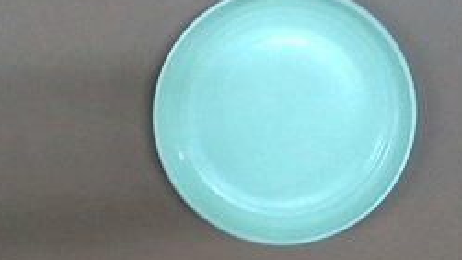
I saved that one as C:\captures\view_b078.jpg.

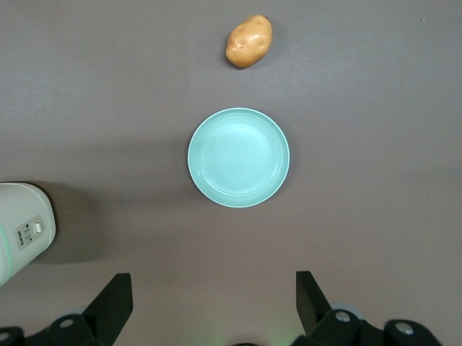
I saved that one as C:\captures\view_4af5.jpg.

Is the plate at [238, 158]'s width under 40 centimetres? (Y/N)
Y
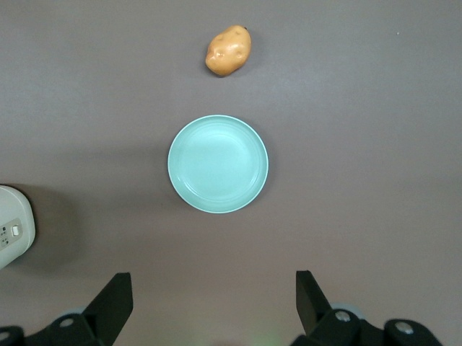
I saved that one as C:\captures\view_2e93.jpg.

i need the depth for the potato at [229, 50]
48.1 centimetres
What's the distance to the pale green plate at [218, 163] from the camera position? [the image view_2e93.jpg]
56.5 centimetres
